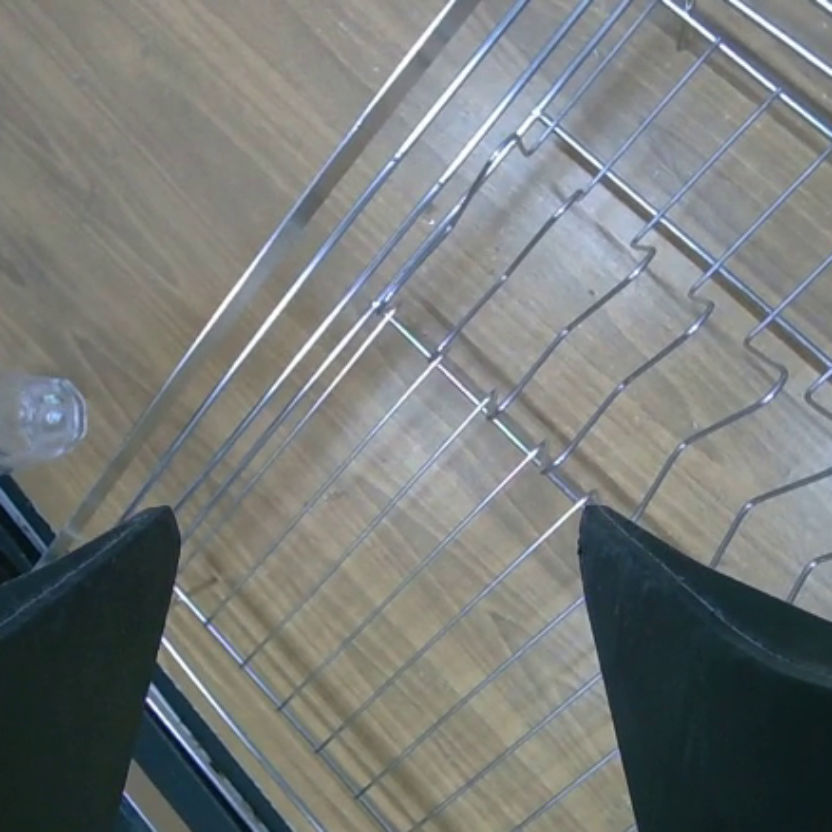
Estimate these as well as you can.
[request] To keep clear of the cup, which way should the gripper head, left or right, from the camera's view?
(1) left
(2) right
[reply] 2
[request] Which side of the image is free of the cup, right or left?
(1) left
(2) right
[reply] 2
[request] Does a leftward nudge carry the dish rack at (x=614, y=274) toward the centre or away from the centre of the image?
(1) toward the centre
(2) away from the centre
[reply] 1
